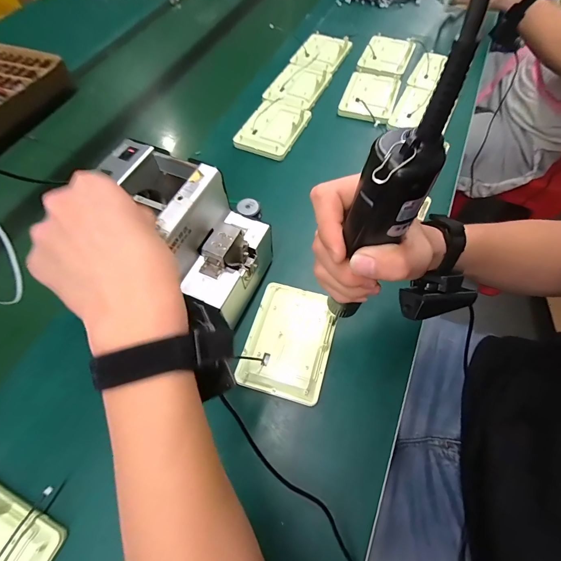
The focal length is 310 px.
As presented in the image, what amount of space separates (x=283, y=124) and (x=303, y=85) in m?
0.12

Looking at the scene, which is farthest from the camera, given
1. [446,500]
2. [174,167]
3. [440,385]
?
[440,385]

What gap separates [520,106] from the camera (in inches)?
30.22

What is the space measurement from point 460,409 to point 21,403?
0.57m

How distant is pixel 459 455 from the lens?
1.367 feet

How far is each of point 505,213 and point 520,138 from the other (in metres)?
0.21

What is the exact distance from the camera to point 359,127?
581 millimetres

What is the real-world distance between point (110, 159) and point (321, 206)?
0.26 m

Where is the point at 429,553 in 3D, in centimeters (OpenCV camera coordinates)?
(19.1, 35.1, 39.5)

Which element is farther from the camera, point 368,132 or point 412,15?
point 412,15

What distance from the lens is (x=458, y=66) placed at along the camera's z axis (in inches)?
4.96

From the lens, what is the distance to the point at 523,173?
2.665ft

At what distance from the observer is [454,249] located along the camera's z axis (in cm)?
28.0

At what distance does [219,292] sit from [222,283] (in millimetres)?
11

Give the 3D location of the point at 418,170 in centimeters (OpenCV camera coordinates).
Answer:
(6.9, -5.5, 15.4)

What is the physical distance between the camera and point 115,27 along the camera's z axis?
35.09 inches

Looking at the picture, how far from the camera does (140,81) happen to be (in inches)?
31.88

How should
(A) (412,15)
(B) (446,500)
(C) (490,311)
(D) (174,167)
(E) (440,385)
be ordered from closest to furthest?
1. (D) (174,167)
2. (B) (446,500)
3. (E) (440,385)
4. (C) (490,311)
5. (A) (412,15)

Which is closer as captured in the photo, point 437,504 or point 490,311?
point 437,504

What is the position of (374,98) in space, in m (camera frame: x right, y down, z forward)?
(0.177, -0.342, 0.586)

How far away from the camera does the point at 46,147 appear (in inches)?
23.82

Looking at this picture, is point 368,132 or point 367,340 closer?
point 367,340

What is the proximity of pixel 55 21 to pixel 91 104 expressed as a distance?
52.4 centimetres
